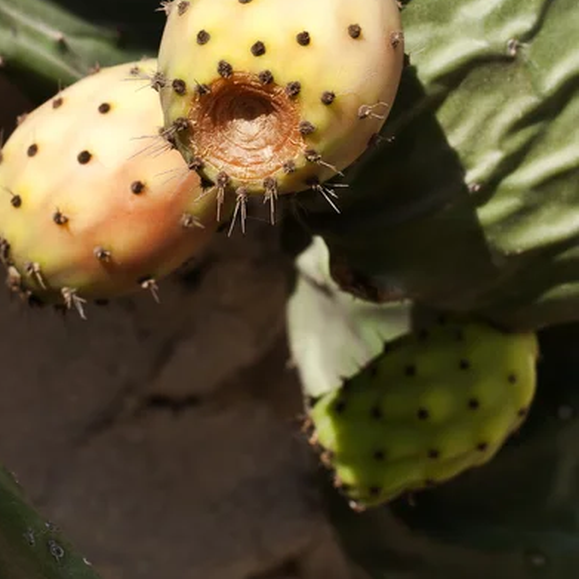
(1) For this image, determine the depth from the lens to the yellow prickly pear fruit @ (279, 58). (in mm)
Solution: 364 millimetres
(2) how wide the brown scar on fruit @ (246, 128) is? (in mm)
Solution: 25 millimetres
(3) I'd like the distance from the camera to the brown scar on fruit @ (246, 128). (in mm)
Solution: 375 millimetres
